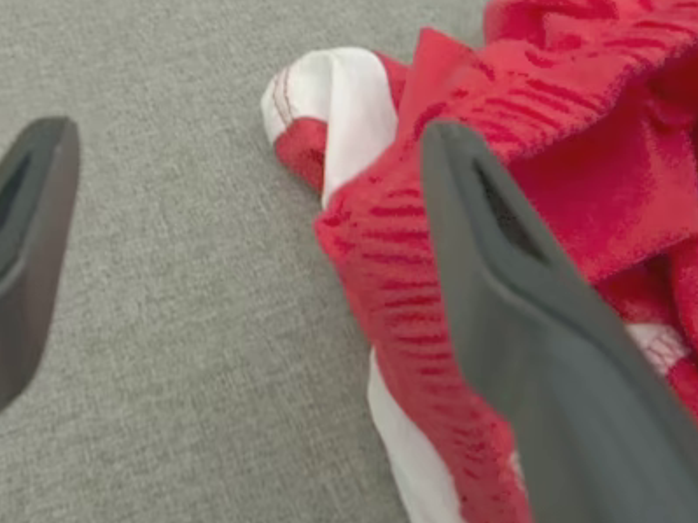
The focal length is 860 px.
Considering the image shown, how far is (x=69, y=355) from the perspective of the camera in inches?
8.05

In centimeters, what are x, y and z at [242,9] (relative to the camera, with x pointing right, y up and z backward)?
(-3.7, 9.0, -29.3)

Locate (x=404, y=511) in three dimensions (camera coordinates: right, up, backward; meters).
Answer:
(0.011, -0.051, -0.192)

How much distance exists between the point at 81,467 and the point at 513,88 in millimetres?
122

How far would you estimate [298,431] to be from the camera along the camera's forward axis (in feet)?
0.654

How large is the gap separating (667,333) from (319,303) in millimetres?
77

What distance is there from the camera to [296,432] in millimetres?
199

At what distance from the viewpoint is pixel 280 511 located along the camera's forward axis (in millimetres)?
189

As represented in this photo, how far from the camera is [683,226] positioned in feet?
0.603

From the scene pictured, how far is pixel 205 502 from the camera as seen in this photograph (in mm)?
189

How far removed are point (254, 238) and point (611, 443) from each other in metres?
0.163

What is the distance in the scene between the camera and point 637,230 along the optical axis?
181 mm

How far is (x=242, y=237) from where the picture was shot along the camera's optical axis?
0.229 metres

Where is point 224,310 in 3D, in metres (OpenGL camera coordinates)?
(-0.031, -0.012, -0.215)

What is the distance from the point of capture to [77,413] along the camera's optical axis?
0.645 feet
